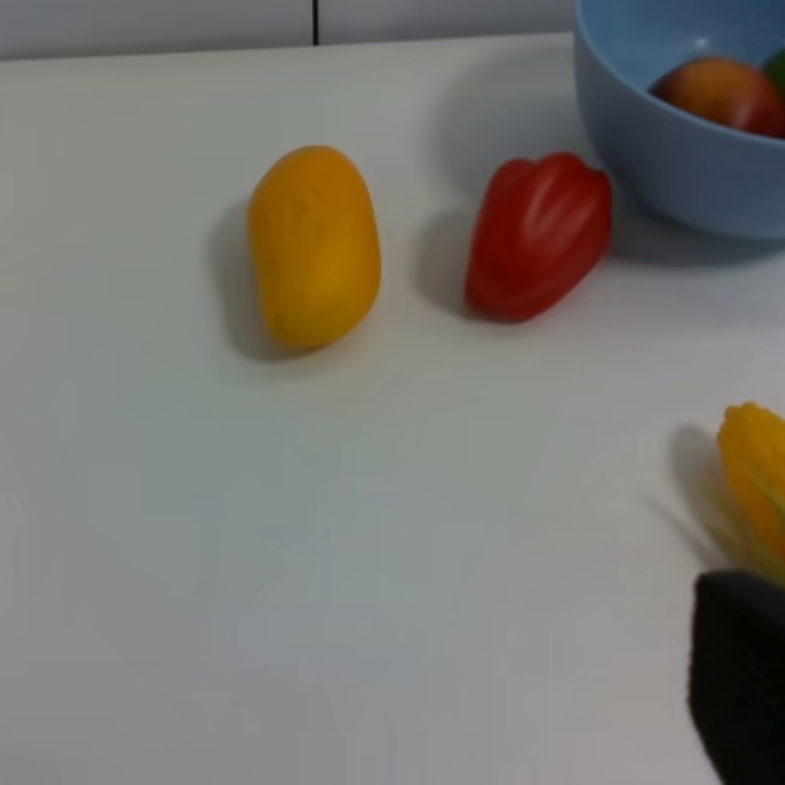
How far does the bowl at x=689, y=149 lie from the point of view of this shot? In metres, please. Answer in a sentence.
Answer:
Looking through the camera, the bowl at x=689, y=149 is about 0.407 metres away.
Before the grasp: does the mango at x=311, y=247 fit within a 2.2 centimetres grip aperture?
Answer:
no
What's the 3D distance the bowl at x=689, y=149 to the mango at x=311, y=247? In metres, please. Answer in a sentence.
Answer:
As the crow flies, the bowl at x=689, y=149 to the mango at x=311, y=247 is 0.160 metres.
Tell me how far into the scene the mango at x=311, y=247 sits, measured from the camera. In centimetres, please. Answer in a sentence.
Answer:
Seen from the camera, the mango at x=311, y=247 lies at a depth of 39.5 centimetres.
